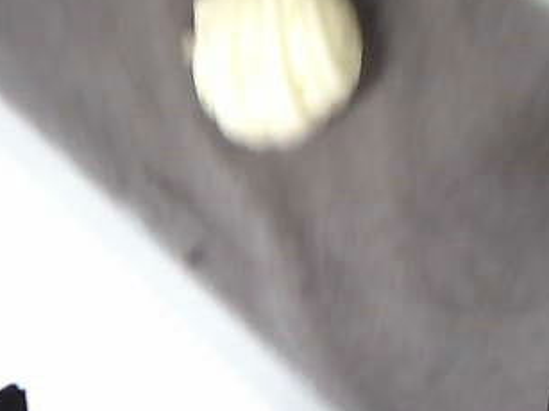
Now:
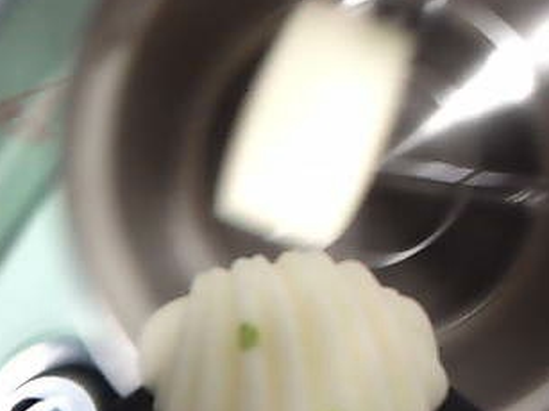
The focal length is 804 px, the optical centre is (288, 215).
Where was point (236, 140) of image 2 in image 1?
out of view
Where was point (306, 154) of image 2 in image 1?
out of view
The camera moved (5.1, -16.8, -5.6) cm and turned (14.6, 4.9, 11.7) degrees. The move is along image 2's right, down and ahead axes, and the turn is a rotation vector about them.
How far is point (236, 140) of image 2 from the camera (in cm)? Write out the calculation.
Same point in image 1: out of view, so can't triangulate
Estimated depth ≈ 21.7 cm
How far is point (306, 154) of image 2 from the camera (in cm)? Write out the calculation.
Same point in image 1: out of view, so can't triangulate
Estimated depth ≈ 21.0 cm
